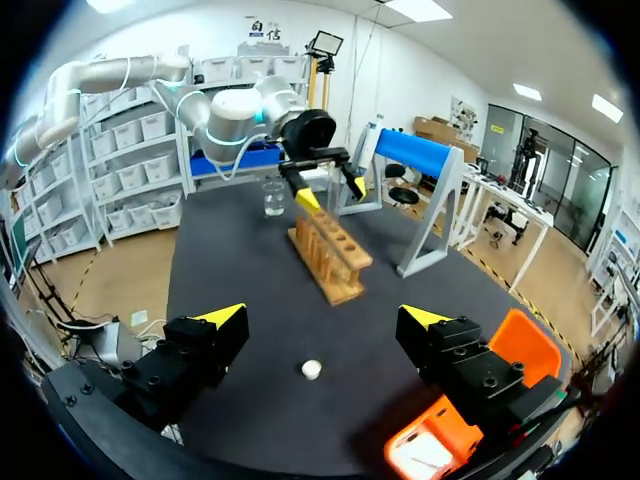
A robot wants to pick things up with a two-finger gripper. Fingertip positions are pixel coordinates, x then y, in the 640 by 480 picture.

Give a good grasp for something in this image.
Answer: [[295, 372], [327, 372]]

